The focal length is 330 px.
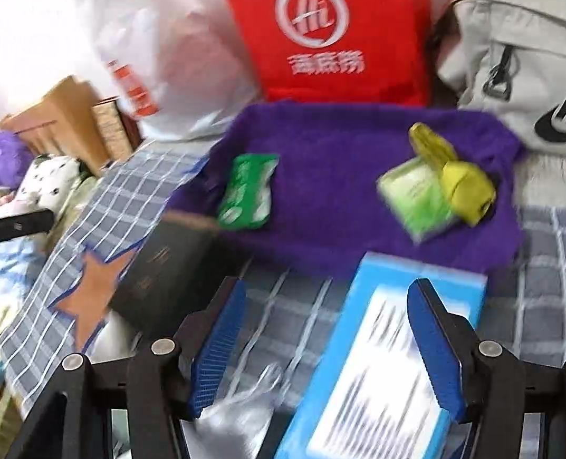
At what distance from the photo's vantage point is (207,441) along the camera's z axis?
228mm

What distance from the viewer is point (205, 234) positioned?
0.286 m

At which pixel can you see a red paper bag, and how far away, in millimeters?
(331,10), 290 millimeters

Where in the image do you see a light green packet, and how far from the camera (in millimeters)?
(418, 195), 271 millimeters

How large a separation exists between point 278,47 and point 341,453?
417 mm

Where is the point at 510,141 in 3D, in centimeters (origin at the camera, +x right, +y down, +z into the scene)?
(22.6, -8.5, 25.9)

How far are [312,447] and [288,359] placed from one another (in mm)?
97

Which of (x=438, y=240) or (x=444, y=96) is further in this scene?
(x=444, y=96)

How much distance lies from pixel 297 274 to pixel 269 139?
0.209 m

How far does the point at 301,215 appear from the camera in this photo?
335 millimetres

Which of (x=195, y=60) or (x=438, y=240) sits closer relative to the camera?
(x=438, y=240)

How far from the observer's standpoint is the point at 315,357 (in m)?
0.249

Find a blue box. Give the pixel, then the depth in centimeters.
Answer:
(389, 379), 16.8 centimeters

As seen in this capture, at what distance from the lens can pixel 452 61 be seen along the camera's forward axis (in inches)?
11.73

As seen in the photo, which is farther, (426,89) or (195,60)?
(195,60)

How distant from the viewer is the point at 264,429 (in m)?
0.223

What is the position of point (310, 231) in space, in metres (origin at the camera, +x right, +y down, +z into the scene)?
(0.027, 0.002, 0.317)

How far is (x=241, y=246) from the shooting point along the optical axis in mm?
308

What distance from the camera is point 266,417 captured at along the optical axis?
0.751 feet

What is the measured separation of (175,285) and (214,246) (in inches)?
2.01

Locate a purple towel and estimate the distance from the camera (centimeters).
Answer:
(346, 179), 34.5 centimeters

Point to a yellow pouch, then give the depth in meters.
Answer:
(456, 174), 0.215 meters
